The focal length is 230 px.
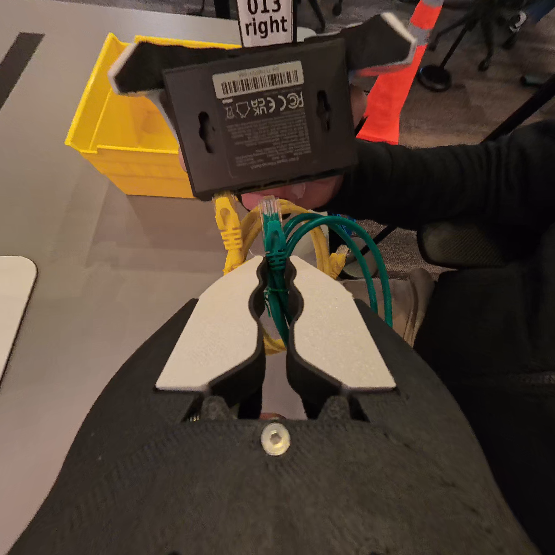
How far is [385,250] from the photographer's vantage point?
116.2 centimetres

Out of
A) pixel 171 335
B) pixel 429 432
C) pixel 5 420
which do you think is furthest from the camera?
pixel 5 420

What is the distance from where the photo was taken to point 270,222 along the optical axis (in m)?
0.132

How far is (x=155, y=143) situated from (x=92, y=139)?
120 millimetres

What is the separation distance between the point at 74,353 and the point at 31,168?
31.2 centimetres

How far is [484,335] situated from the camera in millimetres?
234

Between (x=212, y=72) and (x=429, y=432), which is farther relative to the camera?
(x=212, y=72)

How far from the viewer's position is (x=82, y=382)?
0.925 ft

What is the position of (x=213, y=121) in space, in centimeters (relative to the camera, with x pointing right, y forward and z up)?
(-3.0, 10.7, 7.2)

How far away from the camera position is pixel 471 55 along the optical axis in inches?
70.03

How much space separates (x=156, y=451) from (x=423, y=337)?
0.348 m

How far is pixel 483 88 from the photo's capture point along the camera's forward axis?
1664mm

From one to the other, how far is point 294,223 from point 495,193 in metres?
0.300

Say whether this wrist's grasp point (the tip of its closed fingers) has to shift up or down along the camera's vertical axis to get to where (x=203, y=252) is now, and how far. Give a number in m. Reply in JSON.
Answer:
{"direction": "up", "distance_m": 0.028}

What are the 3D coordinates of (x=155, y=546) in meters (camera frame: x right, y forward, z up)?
(-0.019, 0.037, -0.042)

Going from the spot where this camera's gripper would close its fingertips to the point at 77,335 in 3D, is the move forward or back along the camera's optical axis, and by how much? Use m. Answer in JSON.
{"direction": "forward", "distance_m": 0.156}

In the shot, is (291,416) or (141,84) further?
(291,416)

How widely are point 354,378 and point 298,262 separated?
6.5cm

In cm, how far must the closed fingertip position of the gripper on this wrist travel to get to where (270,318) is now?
19.3

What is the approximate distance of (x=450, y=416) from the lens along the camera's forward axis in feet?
0.185

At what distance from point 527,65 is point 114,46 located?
291.1cm

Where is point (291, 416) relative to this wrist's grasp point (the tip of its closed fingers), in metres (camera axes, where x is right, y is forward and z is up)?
(0.017, 0.144, -0.182)

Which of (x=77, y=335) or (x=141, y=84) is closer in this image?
(x=141, y=84)

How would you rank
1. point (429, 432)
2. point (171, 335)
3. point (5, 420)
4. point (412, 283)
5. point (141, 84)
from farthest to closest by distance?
point (412, 283) → point (5, 420) → point (141, 84) → point (171, 335) → point (429, 432)

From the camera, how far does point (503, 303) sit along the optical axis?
236 millimetres

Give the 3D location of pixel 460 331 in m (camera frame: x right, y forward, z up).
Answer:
(0.204, 0.260, -0.060)

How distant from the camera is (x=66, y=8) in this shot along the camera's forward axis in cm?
50.3
